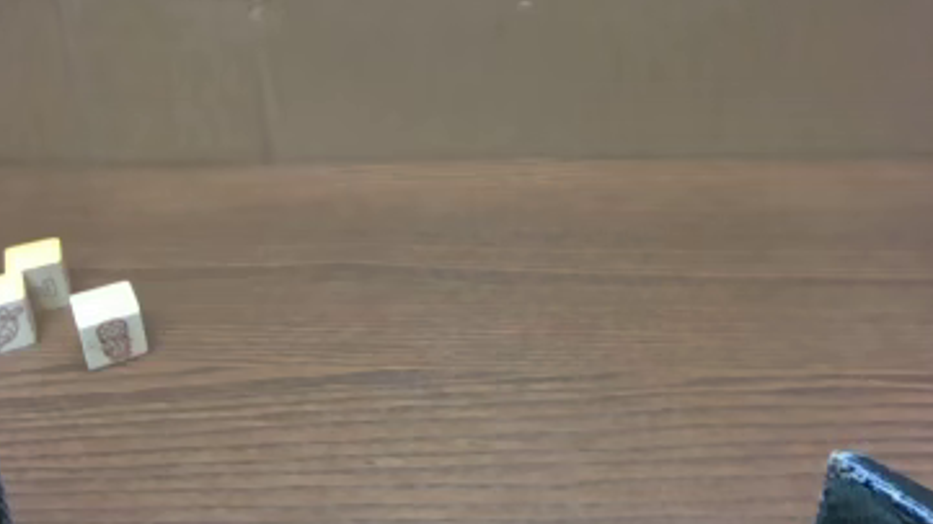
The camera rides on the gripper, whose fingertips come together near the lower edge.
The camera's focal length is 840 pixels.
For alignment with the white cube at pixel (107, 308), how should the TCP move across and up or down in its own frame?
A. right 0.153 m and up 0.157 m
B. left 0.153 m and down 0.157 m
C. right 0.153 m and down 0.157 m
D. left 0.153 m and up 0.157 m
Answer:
B
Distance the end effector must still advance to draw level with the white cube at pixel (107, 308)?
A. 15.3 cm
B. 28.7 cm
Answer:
B
